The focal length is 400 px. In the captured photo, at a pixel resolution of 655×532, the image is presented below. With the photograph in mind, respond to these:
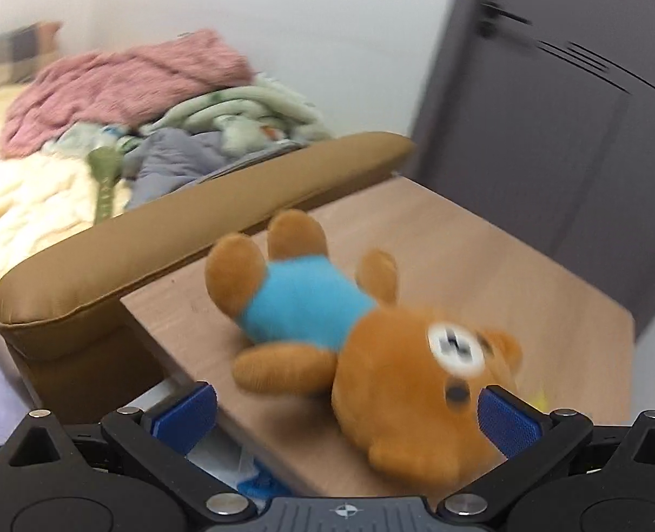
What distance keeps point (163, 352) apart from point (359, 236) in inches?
9.25

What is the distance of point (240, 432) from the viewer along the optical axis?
225 mm

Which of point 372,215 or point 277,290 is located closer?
point 277,290

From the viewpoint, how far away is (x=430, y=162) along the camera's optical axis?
3.913 ft

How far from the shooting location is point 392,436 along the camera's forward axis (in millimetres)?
172

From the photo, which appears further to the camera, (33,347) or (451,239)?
(451,239)

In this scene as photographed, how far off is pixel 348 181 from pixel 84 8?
2.21 meters

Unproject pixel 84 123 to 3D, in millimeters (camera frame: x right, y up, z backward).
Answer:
(-616, 367, -849)

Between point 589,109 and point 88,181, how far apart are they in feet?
4.01

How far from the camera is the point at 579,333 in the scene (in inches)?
14.54

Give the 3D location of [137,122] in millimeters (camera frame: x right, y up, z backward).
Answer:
(-467, 355, -876)

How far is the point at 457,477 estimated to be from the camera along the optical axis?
15.8cm

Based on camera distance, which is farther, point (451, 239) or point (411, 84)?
point (411, 84)

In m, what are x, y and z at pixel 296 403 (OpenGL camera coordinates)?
(-0.020, -0.085, -0.241)

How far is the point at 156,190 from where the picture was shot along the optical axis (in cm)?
61.8

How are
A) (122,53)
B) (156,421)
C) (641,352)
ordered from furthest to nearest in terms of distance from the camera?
(122,53) → (641,352) → (156,421)

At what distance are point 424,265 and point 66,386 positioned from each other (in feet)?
1.26

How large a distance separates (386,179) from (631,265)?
0.80 meters

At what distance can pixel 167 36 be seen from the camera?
1494 mm

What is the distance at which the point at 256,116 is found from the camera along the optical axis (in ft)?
2.81

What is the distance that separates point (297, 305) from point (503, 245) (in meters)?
0.35

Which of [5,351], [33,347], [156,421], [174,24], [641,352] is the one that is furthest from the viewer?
[174,24]

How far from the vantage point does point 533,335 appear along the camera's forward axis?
0.35 m
